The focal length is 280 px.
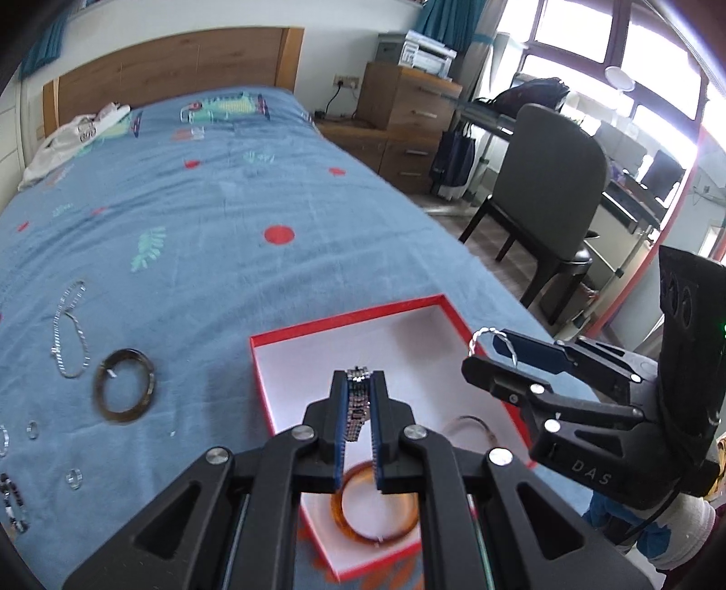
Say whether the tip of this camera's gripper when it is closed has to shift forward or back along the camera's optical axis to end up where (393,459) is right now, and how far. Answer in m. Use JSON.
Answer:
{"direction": "back", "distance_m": 0.059}

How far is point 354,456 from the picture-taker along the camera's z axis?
205 millimetres

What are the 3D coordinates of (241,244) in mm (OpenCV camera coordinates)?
(-162, -84, 352)

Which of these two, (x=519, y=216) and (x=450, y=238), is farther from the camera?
(x=519, y=216)

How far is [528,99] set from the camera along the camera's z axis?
2.642ft

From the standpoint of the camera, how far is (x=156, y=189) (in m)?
0.418

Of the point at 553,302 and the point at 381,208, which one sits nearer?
the point at 381,208

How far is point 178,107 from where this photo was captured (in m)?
0.755

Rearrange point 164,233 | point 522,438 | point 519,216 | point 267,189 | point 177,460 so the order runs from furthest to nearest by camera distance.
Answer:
point 519,216 → point 267,189 → point 164,233 → point 522,438 → point 177,460

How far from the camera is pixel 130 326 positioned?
0.744 ft

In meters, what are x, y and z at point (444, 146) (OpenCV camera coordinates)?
(0.481, -0.899, 1.342)

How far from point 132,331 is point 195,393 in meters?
0.111

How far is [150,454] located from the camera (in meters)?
0.156

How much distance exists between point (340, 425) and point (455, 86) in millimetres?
1882

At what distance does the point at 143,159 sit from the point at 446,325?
2.806ft

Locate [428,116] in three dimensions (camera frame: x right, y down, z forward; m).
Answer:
(0.414, -1.138, 1.364)

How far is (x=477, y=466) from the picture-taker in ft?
0.218

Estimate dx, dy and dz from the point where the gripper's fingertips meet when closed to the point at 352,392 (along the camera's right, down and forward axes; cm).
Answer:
(-0.3, 0.3, -1.4)

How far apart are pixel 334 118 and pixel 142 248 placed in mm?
1523

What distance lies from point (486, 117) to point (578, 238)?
0.717 m

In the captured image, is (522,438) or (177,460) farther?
(522,438)

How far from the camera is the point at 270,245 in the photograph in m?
0.361

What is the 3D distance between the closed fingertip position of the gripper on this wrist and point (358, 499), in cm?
12.8

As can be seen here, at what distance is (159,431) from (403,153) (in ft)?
5.711

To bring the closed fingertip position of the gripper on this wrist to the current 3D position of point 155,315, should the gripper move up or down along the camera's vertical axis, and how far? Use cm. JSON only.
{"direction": "up", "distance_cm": 2.4}

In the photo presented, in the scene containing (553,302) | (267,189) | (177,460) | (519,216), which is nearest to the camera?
(177,460)

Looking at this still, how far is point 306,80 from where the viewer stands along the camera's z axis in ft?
4.017
